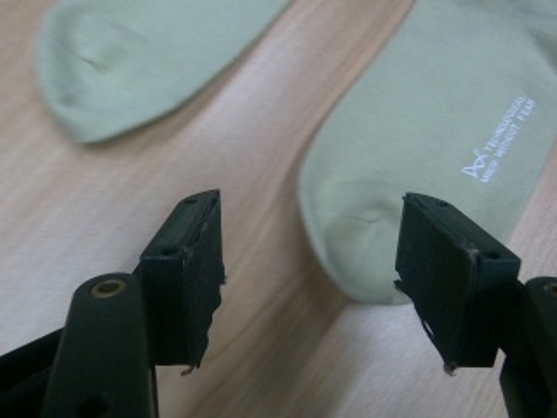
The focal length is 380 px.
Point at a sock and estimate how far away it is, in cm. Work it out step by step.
Location: (439, 129)
Edges: (369, 68), (535, 184)
Span in pixels = √((535 - 369)² + (184 - 68)²) = 203 px
True span ≈ 7.8 cm
Distance = focal length × true span / span in pixels = 380 × 7.8 / 203 = 14.6 cm
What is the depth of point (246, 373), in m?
0.12
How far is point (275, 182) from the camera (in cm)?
14.0
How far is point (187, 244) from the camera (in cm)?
7.6
